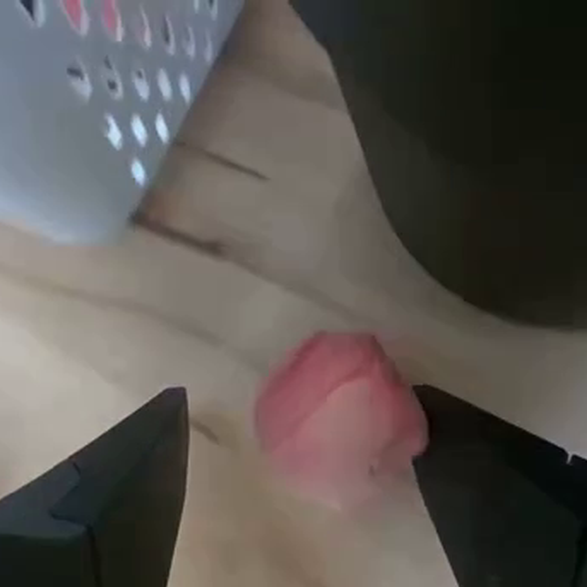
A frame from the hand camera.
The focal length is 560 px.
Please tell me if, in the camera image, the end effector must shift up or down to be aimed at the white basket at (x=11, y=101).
Up.
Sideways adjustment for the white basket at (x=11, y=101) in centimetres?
Left by 4.5 centimetres.
